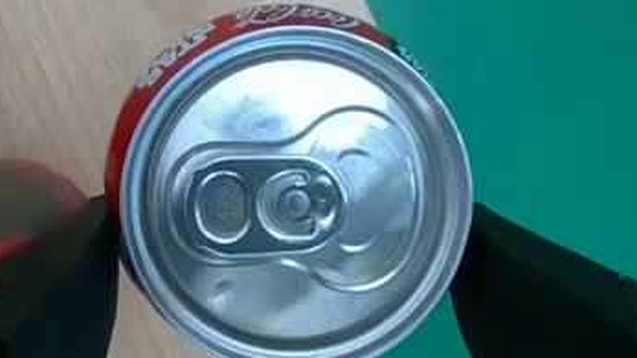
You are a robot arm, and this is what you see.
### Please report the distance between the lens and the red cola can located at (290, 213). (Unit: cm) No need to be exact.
Approximately 10 cm.

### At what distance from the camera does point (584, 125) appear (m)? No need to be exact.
Estimated at 0.28 m.

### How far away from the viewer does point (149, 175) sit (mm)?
Its depth is about 91 mm.

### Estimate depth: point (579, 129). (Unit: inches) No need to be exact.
It's about 11 in away.

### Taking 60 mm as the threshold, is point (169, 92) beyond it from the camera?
Yep

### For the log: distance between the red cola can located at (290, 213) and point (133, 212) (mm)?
The distance is about 25 mm.

